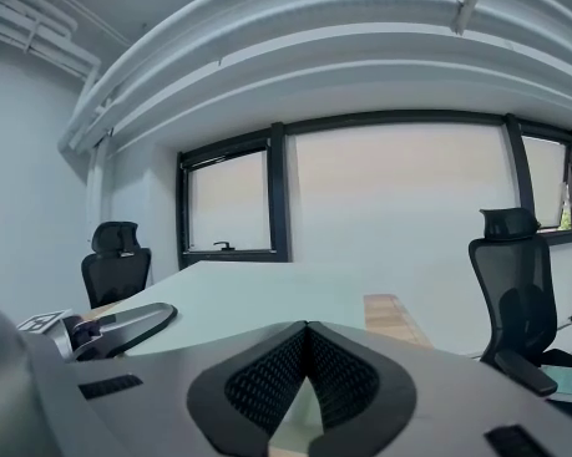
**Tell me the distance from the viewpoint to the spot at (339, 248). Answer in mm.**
Approximately 1072 millimetres.

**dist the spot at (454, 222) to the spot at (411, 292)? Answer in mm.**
Approximately 490 millimetres.

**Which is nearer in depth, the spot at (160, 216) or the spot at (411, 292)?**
The spot at (411, 292).

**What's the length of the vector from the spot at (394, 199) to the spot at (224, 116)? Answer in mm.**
Approximately 1134 millimetres.

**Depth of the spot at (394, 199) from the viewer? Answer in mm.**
Approximately 969 millimetres.

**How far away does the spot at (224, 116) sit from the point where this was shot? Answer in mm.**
Approximately 1048 millimetres.

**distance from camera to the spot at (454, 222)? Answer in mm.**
Approximately 845 millimetres.

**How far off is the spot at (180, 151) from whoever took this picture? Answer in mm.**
Approximately 1415 millimetres.

